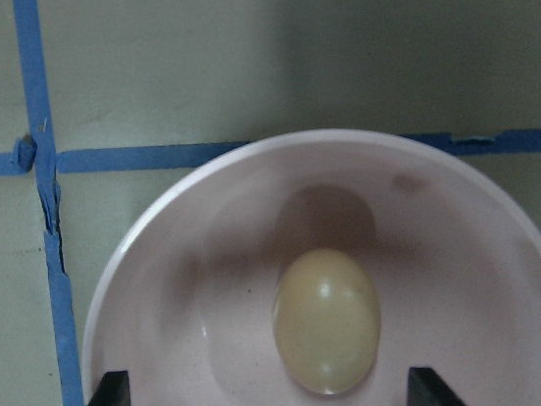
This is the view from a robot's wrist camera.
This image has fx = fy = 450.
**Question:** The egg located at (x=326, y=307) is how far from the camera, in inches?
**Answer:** 6.7in or so.

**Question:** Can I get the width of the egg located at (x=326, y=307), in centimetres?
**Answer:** The egg located at (x=326, y=307): about 4.1cm.

